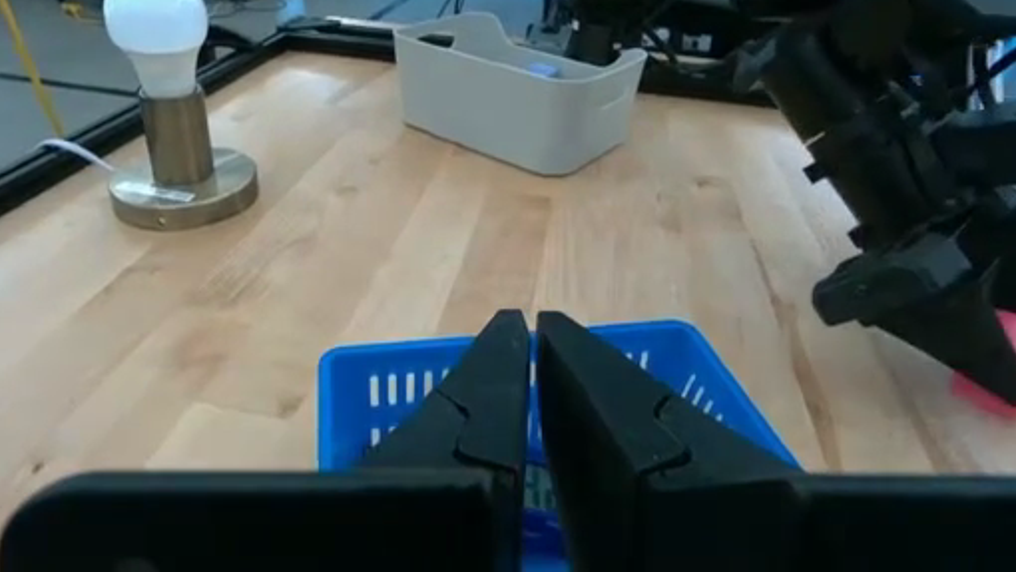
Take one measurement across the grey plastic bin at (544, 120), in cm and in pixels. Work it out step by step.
True size: about 20.7 cm
Edge pixels: (399, 65), (628, 121)
Size in the image = sqrt((628 - 399)^2 + (121 - 65)^2) = 236 px
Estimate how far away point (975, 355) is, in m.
0.300
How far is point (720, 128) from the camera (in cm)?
64.6
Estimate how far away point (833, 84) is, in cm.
32.4
